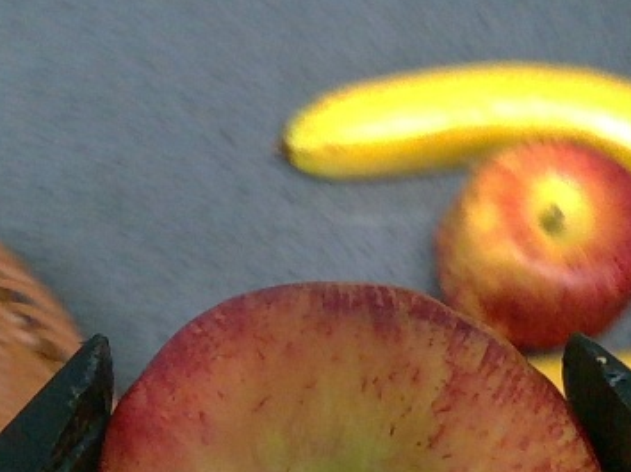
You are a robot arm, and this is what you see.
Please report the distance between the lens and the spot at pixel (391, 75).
The camera is 0.353 m from the spot at pixel (391, 75).
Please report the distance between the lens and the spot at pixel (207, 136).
The camera is 0.333 m from the spot at pixel (207, 136).
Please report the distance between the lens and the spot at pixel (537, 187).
The camera is 0.237 m from the spot at pixel (537, 187).
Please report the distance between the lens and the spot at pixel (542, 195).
The camera is 0.236 m from the spot at pixel (542, 195).
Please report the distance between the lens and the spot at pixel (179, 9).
The camera is 0.387 m from the spot at pixel (179, 9).
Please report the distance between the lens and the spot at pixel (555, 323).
The camera is 0.229 m from the spot at pixel (555, 323).
